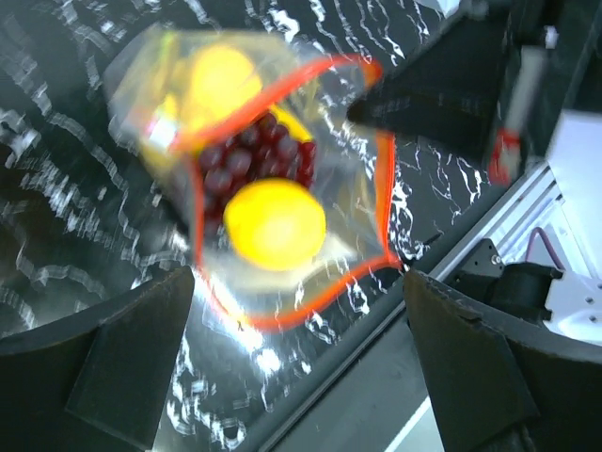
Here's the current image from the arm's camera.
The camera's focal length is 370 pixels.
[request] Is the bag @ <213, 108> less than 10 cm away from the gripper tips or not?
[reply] No
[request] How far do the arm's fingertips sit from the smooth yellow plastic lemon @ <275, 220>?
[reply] I estimate 11.9 cm.
